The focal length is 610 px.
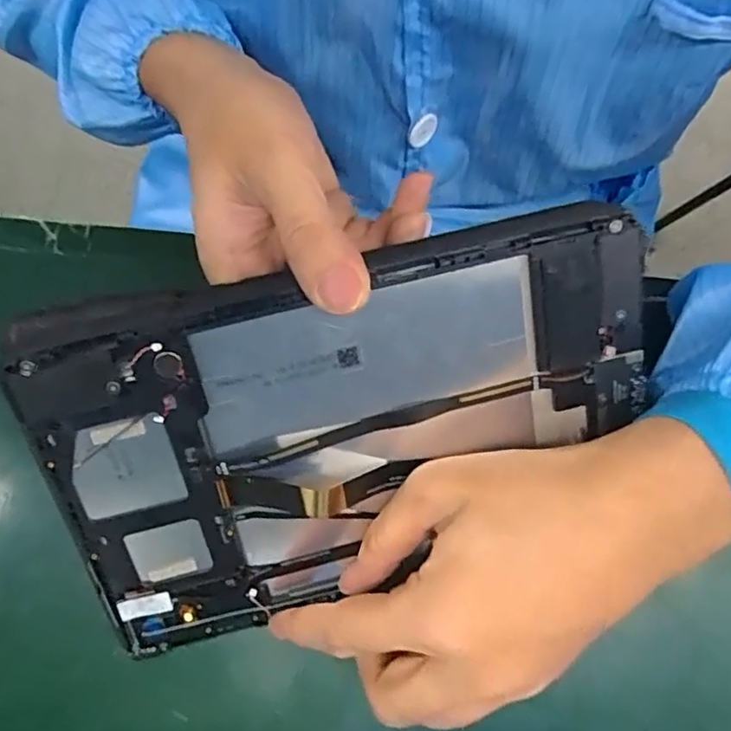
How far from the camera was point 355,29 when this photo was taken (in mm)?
284

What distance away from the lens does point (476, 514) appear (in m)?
0.228

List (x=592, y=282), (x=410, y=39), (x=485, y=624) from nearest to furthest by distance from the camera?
(x=485, y=624) → (x=592, y=282) → (x=410, y=39)

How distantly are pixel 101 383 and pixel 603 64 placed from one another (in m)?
0.267

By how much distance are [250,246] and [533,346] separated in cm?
12.0

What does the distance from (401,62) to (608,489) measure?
8.42 inches

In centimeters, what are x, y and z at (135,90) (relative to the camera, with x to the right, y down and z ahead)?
(-10.9, -13.0, 27.5)

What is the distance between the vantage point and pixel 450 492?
0.240 m

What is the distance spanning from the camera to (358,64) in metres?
0.303

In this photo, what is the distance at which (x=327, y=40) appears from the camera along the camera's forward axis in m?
0.299

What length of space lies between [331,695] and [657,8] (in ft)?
1.100

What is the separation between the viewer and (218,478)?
244 mm

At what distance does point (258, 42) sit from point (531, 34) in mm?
147

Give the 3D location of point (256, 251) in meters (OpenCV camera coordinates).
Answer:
(-0.043, -0.045, 0.236)

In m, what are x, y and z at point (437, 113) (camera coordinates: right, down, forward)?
(0.040, -0.140, 0.334)

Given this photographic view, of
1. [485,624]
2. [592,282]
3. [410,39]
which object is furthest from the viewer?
[410,39]

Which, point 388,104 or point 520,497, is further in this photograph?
point 388,104

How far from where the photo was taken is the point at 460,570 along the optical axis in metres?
0.220

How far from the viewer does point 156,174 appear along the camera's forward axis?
532 millimetres

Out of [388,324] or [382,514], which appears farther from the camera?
[382,514]

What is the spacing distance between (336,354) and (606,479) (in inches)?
4.22

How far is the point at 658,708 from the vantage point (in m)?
0.314

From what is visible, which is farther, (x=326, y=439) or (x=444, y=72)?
(x=444, y=72)
